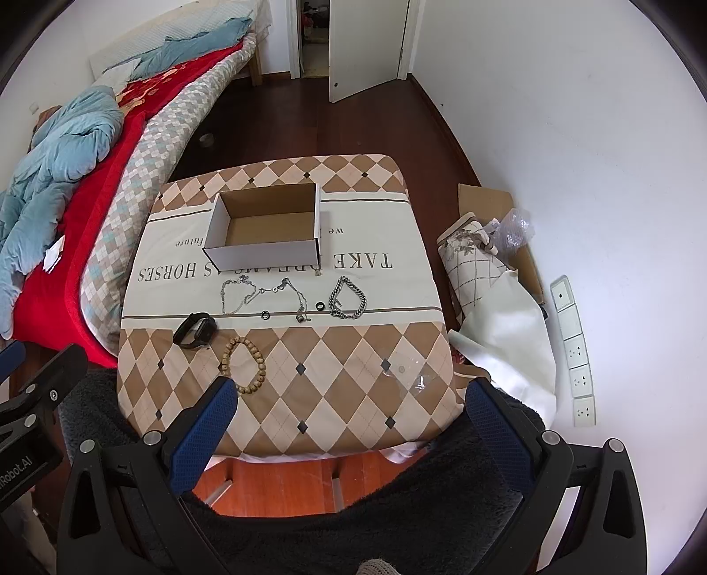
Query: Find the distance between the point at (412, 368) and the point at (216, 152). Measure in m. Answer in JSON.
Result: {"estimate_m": 1.491}
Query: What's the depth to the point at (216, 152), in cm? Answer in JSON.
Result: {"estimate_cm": 120.9}
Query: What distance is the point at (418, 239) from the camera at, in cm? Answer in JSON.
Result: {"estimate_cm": 47.4}
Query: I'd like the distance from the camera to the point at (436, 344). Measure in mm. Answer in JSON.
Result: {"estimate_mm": 398}
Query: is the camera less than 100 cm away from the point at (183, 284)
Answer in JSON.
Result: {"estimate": true}
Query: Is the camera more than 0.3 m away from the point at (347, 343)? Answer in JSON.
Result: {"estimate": true}
